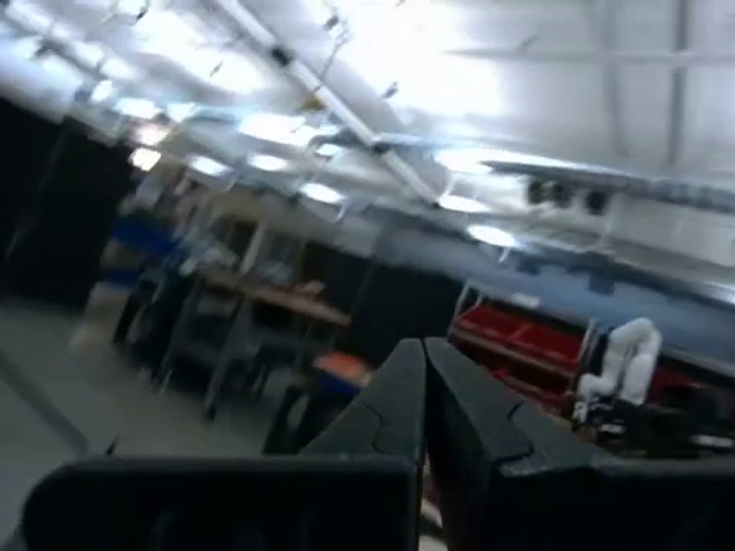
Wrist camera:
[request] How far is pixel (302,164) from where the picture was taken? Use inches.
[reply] 208
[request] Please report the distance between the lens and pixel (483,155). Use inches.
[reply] 156
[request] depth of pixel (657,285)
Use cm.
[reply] 462
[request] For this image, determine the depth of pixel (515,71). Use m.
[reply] 3.13
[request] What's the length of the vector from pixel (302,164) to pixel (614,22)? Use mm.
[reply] 3380
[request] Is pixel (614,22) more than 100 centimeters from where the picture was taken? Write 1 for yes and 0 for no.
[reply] 1
